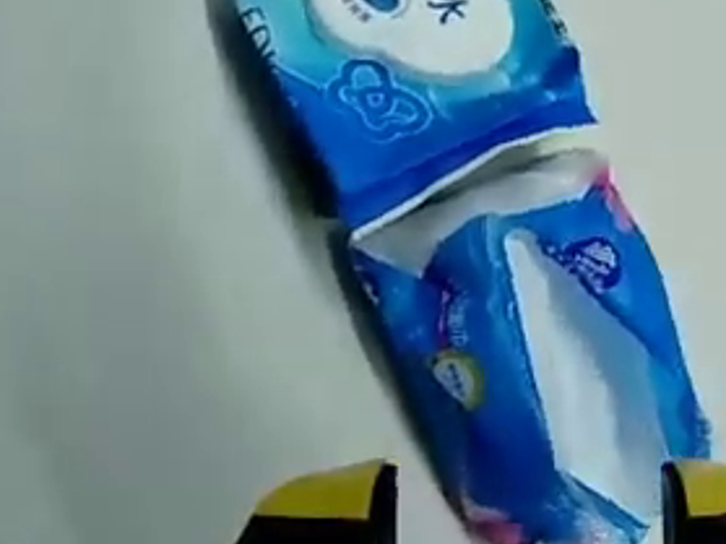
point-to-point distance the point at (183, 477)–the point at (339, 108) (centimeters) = 15
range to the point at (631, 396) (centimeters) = 15
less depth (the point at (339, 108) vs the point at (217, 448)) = point at (339, 108)
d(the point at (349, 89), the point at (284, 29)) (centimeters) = 3
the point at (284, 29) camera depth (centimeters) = 17
